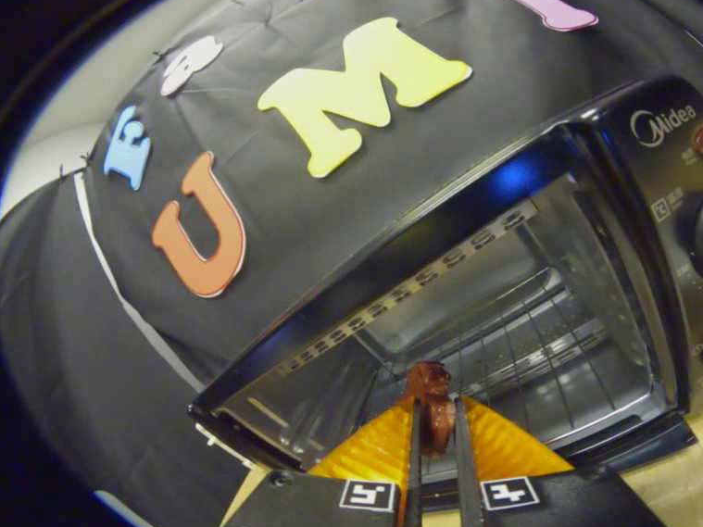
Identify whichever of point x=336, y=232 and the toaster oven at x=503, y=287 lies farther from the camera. point x=336, y=232
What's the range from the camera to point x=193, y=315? 69.3 cm
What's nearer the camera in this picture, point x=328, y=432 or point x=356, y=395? point x=328, y=432
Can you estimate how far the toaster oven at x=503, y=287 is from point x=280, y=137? 49.8 cm
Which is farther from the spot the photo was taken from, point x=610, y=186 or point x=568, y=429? point x=568, y=429
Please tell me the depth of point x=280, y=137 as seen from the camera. 52.0 cm
